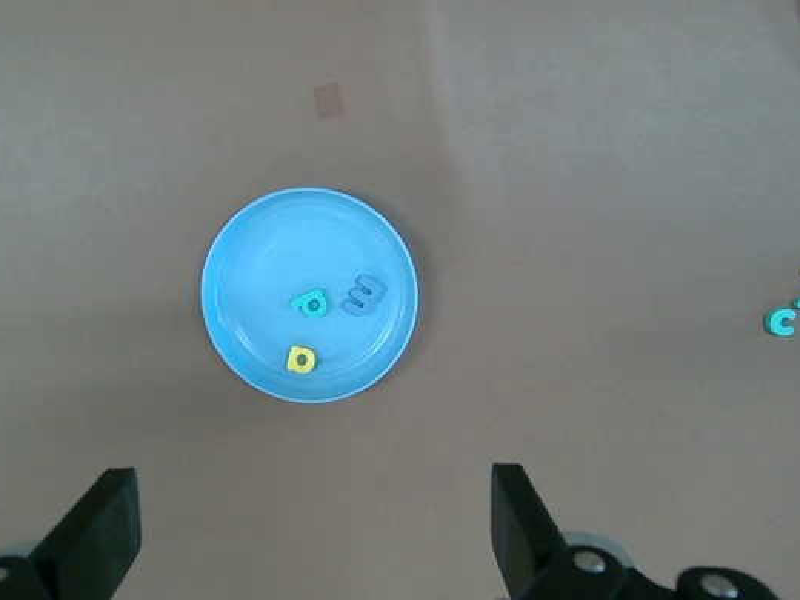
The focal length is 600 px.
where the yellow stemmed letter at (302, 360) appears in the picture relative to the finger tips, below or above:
above
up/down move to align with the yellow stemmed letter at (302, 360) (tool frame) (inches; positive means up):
-3.0
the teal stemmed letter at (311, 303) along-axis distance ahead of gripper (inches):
15.5
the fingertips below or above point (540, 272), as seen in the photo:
below
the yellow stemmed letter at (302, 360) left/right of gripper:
left
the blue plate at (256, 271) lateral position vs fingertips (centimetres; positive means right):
-8.4
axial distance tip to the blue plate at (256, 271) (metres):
0.397
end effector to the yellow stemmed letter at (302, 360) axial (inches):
15.5
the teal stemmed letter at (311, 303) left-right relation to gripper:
left
